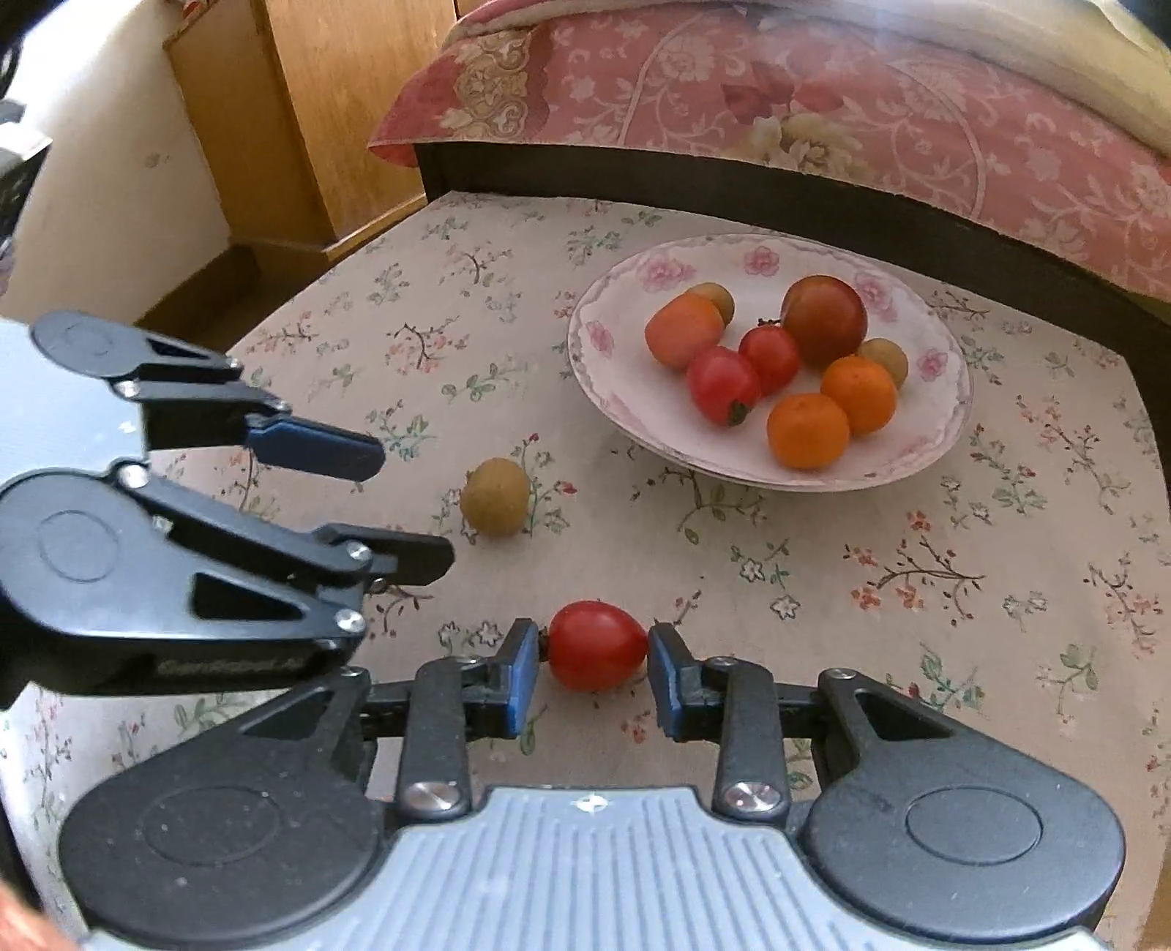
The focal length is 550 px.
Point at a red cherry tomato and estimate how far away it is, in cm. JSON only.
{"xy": [595, 641], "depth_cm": 13.7}
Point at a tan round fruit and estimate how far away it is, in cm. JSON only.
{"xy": [494, 500], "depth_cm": 19.7}
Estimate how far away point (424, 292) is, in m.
0.326
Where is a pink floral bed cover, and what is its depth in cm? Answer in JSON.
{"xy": [941, 126], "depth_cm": 21.5}
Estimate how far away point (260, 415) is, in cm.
15.4
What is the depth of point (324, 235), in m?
0.719
